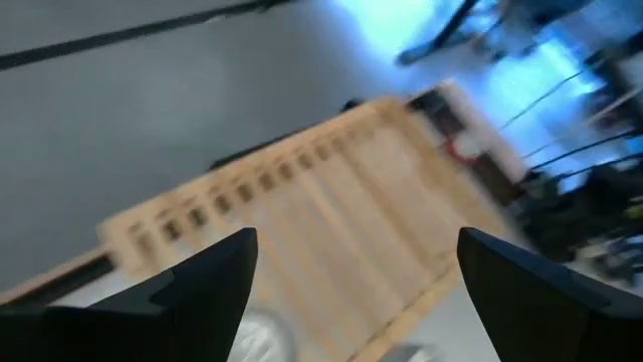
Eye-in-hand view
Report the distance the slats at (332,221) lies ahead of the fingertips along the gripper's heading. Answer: Close to 23.4 cm.
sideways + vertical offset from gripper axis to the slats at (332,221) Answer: Move the gripper 0.2 cm to the left and 10.9 cm down.
